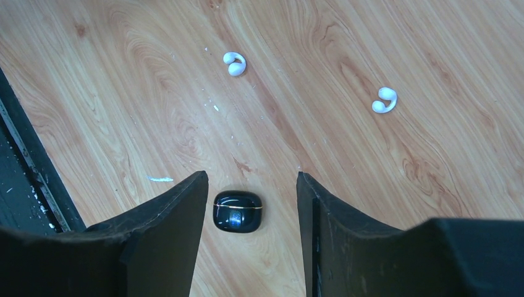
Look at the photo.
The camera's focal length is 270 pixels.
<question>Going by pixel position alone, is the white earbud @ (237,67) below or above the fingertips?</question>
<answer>above</answer>
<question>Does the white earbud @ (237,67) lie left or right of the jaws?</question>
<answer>left</answer>
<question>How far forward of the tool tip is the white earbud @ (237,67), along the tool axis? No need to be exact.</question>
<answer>7 inches</answer>
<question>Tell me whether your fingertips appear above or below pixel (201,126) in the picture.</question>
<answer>below</answer>
